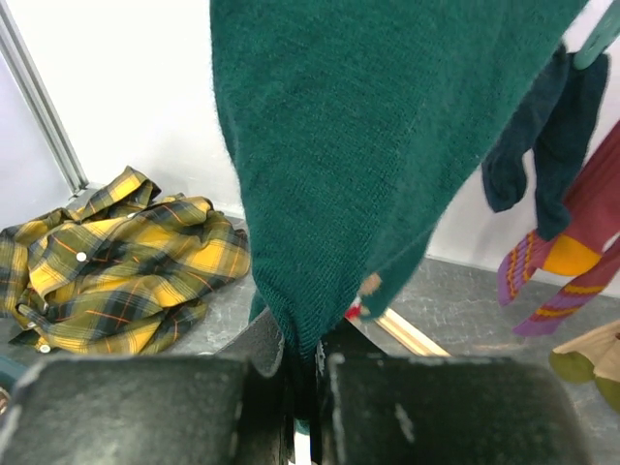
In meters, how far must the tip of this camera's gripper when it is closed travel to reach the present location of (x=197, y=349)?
0.45

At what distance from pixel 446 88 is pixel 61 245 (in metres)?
0.62

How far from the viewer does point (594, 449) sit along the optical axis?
1.488 ft

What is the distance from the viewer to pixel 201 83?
630 mm

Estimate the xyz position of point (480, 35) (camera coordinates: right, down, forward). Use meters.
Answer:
(0.032, -0.036, 0.069)

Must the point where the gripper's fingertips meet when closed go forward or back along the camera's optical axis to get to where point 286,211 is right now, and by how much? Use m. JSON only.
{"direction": "back", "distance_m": 0.073}

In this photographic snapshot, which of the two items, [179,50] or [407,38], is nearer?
[407,38]

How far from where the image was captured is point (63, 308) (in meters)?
0.52

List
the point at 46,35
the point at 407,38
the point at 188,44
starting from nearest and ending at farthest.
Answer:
the point at 407,38
the point at 188,44
the point at 46,35

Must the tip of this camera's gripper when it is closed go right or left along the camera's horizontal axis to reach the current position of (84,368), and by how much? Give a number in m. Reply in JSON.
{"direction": "left", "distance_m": 0.018}

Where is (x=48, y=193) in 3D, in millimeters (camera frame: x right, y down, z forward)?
(-566, -87, 818)

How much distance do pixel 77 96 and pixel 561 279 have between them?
3.106 feet

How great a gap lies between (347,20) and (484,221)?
0.63 meters

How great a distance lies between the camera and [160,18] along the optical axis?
0.58 m

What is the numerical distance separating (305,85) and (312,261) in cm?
3.4

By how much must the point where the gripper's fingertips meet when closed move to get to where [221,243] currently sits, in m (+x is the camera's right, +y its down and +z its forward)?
(-0.144, -0.003, 0.487)

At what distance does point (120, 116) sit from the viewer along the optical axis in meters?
0.73

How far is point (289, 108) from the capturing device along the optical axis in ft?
0.23

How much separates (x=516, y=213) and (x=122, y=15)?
70.1cm

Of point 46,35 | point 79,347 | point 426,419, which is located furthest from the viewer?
point 46,35

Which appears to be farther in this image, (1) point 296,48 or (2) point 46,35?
(2) point 46,35

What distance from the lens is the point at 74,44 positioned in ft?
2.14

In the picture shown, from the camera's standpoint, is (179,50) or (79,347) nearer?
(79,347)

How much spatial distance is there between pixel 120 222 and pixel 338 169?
23.07 inches

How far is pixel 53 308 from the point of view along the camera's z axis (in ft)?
1.71

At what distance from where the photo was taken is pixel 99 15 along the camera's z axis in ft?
1.99

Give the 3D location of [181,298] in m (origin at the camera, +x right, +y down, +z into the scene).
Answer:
(-0.188, 0.097, 0.561)
